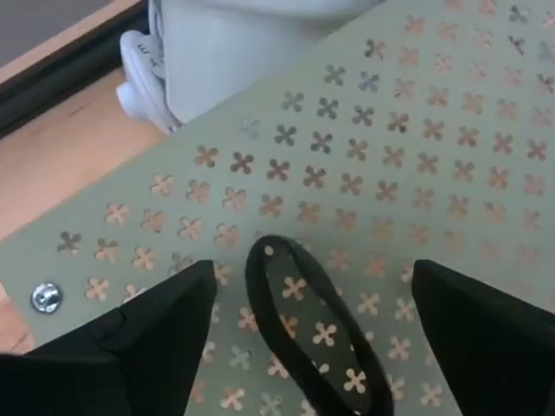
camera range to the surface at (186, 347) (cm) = 8.4
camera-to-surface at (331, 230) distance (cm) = 10.5
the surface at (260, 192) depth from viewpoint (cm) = 10.6
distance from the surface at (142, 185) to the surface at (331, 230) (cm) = 5.4
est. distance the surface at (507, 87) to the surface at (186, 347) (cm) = 11.6
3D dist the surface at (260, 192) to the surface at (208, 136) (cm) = 2.2
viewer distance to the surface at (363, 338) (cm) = 10.1
